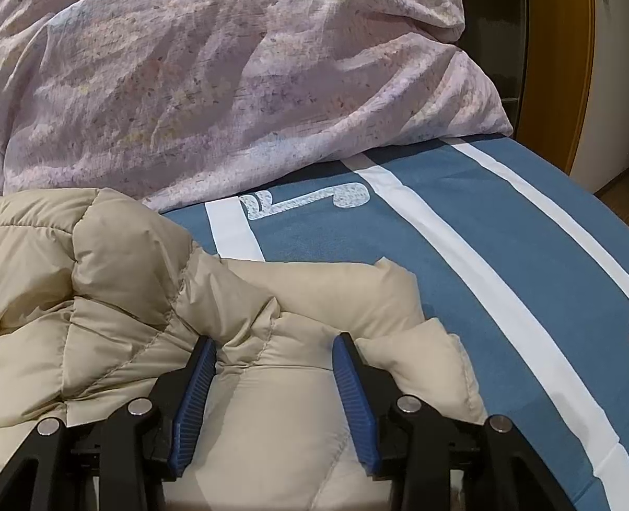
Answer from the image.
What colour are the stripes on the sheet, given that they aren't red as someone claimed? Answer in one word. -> White
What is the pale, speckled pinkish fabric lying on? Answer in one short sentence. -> It is lying on the striped sheet on the bed.
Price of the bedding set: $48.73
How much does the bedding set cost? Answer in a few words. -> $48.73
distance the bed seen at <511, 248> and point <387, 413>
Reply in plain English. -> roughly 18.6 cm
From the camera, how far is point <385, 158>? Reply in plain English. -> About 30.4 cm from the camera.
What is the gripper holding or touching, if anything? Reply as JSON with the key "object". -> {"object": "beige quilted padded fabric"}
